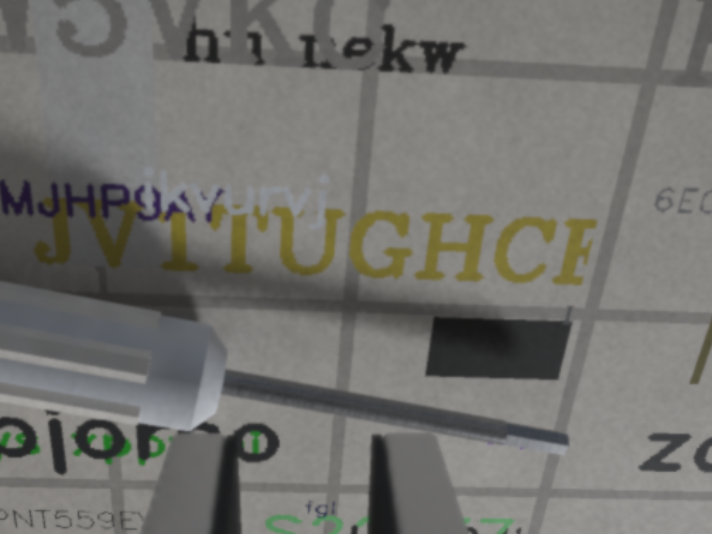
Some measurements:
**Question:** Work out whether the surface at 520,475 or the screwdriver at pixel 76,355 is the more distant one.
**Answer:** the surface at 520,475

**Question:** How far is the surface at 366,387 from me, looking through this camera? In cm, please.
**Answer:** 12.7 centimeters

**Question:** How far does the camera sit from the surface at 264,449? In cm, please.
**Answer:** 13.2 centimeters

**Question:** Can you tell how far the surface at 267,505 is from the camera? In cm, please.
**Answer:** 13.8 centimeters

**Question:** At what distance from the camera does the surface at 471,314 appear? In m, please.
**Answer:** 0.122 meters

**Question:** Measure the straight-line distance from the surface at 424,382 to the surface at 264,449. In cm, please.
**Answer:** 2.8 centimeters

